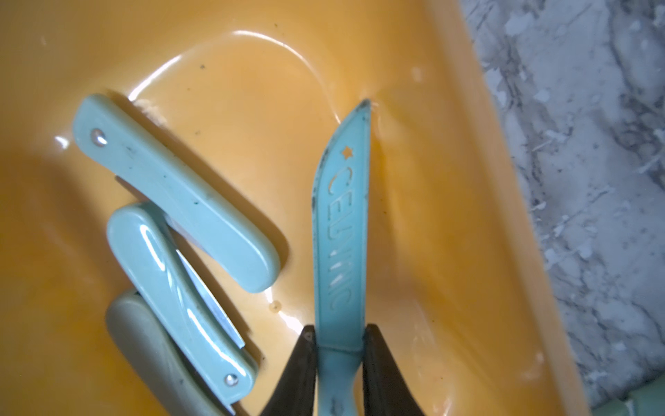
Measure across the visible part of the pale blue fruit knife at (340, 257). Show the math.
Real size ≈ 1.9 cm
Edge pixels: (314, 257), (366, 258)
Size in the image = √((366 − 314)² + (258 − 257)²) = 52 px
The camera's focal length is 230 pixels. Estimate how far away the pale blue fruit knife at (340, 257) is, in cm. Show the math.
Distance = focal length × real size / size in the image = 230 × 1.9 / 52 = 8.4 cm
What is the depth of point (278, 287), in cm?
11.2
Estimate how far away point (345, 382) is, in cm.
8.7
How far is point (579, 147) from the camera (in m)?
0.111
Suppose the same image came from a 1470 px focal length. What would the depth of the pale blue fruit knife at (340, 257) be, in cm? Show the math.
Distance = focal length × real size / size in the image = 1470 × 1.9 / 52 = 53.7 cm
